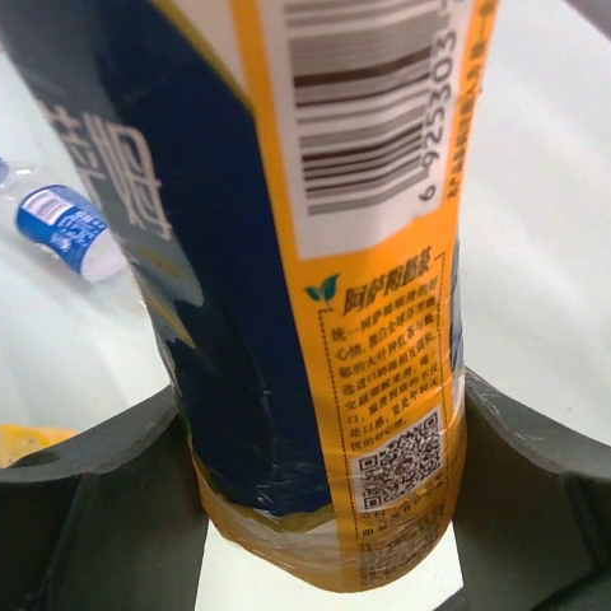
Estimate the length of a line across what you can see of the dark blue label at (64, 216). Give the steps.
True size ≈ 5.3 cm
Endpoints: (44, 246), (80, 195)
Apparent size = √((80 − 44)² + (246 − 195)²) = 62 px
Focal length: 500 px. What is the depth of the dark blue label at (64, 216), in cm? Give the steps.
Distance = focal length × true size ÷ apparent size = 500 × 5.3 ÷ 62 = 42.7 cm
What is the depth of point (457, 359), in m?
0.09
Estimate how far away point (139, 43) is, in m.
0.05
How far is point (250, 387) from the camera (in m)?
0.08
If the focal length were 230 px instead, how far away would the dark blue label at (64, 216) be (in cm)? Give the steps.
Distance = focal length × true size ÷ apparent size = 230 × 5.3 ÷ 62 = 19.7 cm
